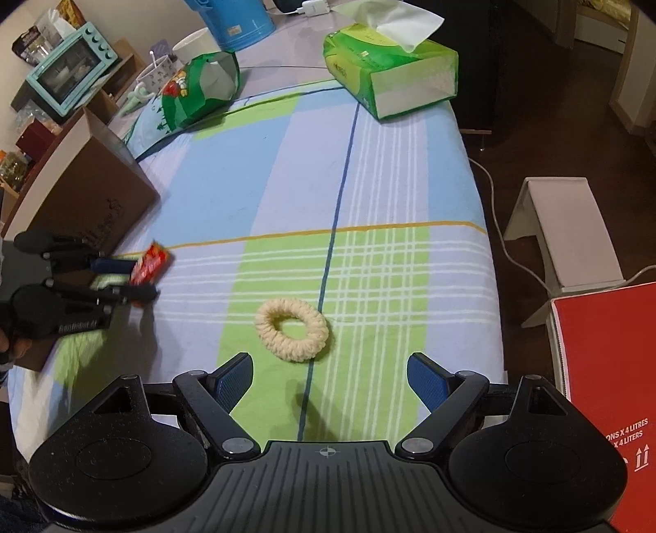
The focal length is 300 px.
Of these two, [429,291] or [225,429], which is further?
[429,291]

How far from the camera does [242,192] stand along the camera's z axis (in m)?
0.279

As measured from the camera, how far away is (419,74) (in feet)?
0.727

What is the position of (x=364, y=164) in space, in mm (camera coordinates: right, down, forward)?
(32, -104, 250)

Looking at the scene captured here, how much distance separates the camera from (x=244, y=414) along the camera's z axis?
0.196 m

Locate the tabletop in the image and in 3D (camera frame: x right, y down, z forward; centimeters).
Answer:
[390,172], at (5.2, -9.2, 24.0)

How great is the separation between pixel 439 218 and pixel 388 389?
12.6cm

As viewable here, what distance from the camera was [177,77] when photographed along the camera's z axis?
31.4 centimetres

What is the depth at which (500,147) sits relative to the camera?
1.050 metres

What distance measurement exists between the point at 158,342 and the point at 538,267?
102.5 centimetres

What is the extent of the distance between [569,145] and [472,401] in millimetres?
1539

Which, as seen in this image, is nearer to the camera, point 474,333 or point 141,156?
point 474,333

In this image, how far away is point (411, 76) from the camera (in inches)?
8.78

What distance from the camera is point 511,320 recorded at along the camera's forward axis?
2.654 feet

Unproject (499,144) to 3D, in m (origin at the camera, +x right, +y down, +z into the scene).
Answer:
(0.733, -0.596, 1.057)

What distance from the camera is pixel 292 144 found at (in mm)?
286

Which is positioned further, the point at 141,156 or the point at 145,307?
the point at 141,156

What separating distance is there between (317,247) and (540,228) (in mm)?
656
